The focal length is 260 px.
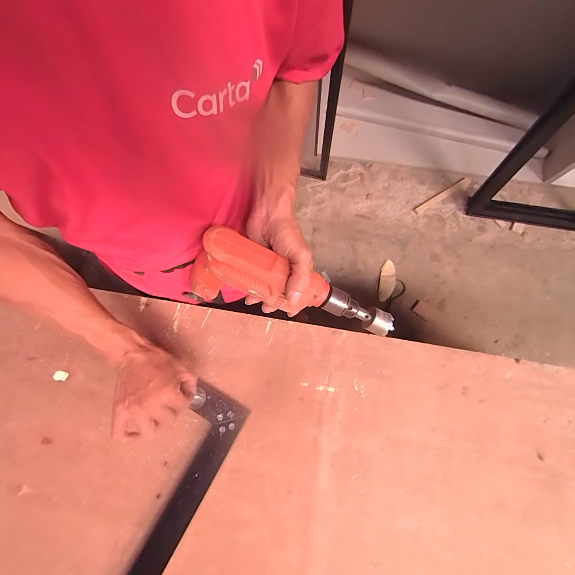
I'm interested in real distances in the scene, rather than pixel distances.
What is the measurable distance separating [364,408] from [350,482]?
11.9 centimetres

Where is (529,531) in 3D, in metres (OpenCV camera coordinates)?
(0.377, 0.380, 0.409)

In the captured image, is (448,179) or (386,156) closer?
(448,179)

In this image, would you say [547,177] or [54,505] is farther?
[547,177]

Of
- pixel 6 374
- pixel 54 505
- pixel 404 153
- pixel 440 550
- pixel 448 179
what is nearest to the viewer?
pixel 440 550

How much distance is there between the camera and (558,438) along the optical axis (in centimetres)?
43.4

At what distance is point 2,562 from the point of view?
442mm

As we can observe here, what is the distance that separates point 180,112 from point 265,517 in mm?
575

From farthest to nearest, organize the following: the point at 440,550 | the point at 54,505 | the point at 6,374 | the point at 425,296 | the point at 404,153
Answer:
the point at 404,153 > the point at 425,296 > the point at 6,374 > the point at 54,505 > the point at 440,550

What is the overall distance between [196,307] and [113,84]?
1.356 ft

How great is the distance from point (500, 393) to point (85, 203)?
655 mm

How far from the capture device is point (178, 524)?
1.387 ft

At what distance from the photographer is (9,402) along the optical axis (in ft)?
1.673

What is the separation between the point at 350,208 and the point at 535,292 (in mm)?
965

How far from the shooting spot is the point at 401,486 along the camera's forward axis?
43.4cm

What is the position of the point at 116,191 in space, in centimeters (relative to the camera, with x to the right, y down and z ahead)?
(-16.2, -9.1, 25.0)

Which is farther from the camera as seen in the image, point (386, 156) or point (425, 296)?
point (386, 156)

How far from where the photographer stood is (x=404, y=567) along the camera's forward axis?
409mm

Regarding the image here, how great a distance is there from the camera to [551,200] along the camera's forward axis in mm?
1323

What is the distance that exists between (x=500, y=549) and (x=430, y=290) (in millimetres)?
1075

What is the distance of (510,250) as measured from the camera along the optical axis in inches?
51.85

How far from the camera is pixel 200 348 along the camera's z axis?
0.516m

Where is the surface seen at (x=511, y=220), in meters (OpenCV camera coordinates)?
(1.194, -0.357, 1.399)
